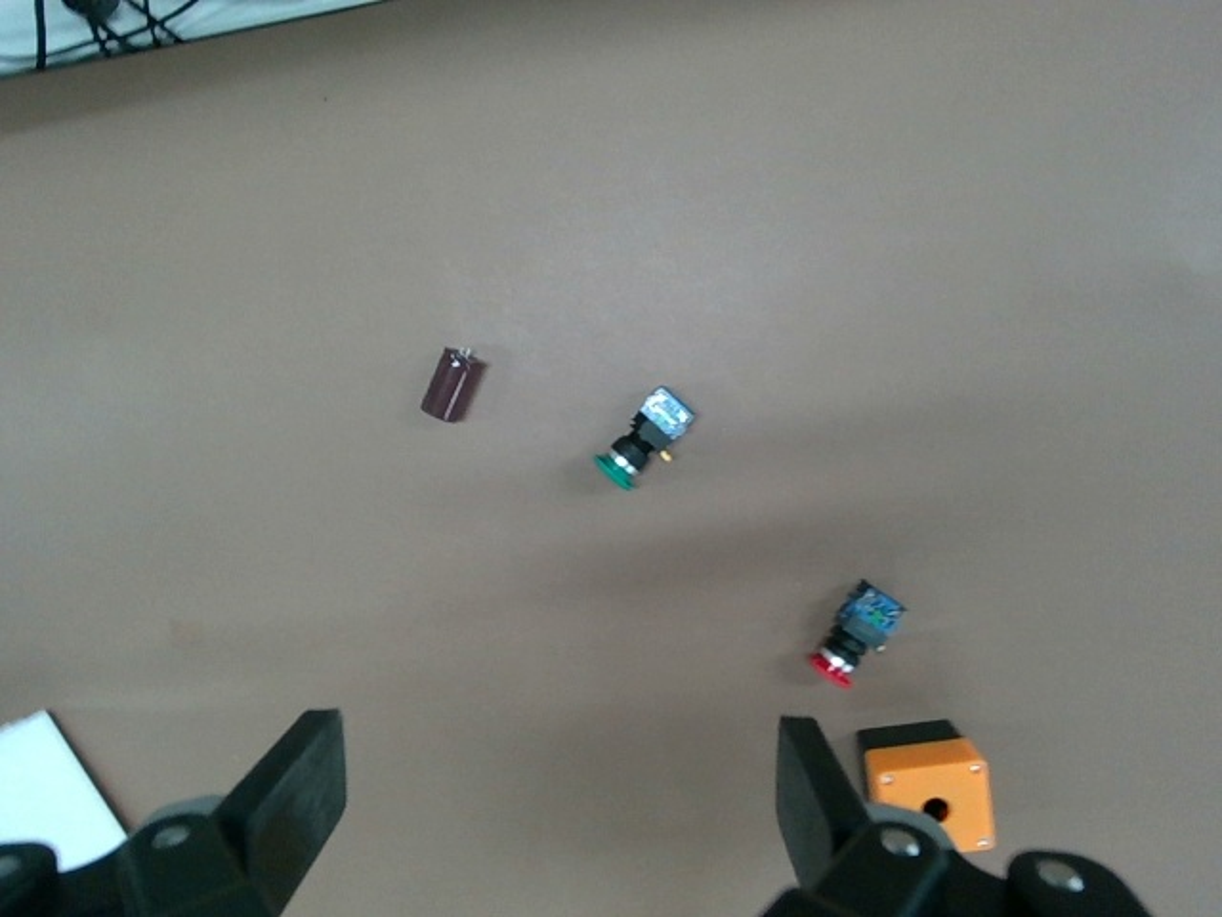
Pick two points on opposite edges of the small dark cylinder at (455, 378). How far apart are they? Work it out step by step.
Real size: about 5.6 cm
Opposite edges: (439, 419), (468, 350)
Apparent size = sqrt((468 - 439)^2 + (419 - 350)^2) = 75 px
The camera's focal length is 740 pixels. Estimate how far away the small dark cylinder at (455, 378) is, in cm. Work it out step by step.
Depth = focal length * real size / apparent size = 740 * 5.6 / 75 = 55.3 cm
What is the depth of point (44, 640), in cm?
63.1
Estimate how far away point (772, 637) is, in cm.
58.9
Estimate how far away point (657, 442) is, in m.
0.547
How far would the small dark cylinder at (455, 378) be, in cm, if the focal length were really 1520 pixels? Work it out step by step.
Depth = focal length * real size / apparent size = 1520 * 5.6 / 75 = 113.5 cm
